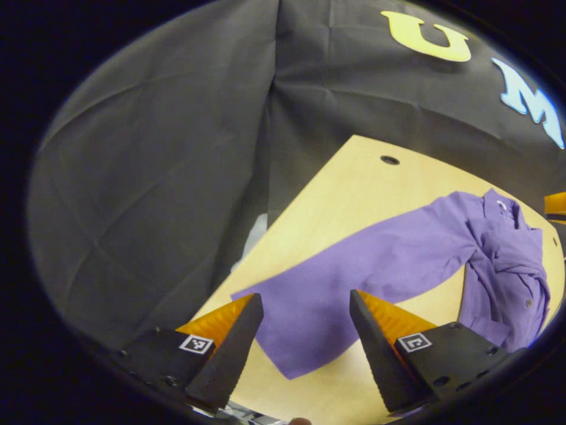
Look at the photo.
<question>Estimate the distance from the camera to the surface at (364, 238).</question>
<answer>10.3 inches.</answer>
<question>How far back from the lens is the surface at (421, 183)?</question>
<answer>14.6 inches.</answer>
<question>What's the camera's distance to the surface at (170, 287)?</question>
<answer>24.5 inches.</answer>
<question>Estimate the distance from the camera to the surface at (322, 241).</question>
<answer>10.7 inches.</answer>
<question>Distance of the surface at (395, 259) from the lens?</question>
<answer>8.7 inches.</answer>
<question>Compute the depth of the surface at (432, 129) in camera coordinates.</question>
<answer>17.2 inches.</answer>
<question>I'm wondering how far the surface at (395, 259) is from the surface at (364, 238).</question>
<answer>2.4 inches.</answer>
